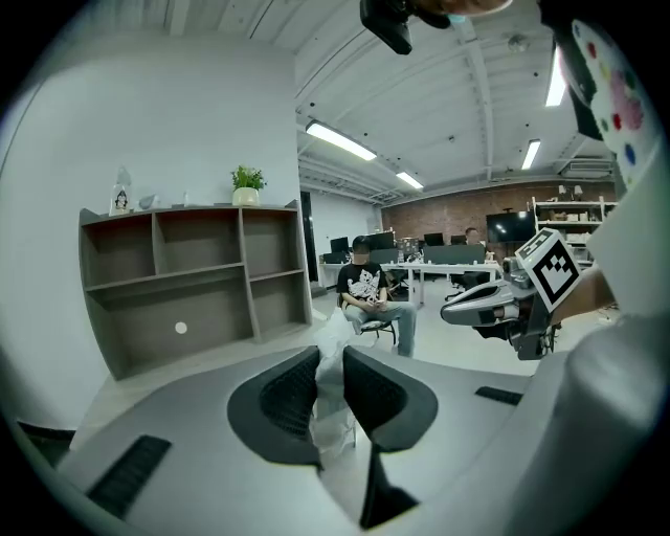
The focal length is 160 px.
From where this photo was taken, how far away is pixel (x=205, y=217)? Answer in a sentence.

The depth of pixel (x=205, y=217) is 51.0 centimeters.

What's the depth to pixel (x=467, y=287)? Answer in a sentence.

Pixel (x=467, y=287) sits 210.6 centimeters from the camera.

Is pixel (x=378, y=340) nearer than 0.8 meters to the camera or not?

Nope.

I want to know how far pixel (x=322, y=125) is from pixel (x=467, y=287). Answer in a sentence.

The actual distance between pixel (x=322, y=125) and pixel (x=467, y=287) is close to 304.9 centimeters.

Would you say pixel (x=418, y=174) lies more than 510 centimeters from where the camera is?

Nope.

